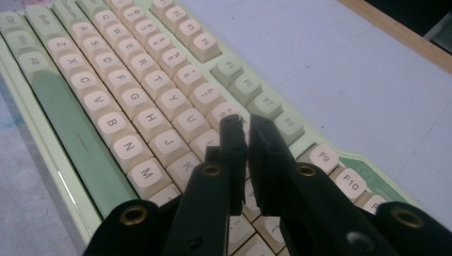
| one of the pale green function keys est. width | 0.017 m |
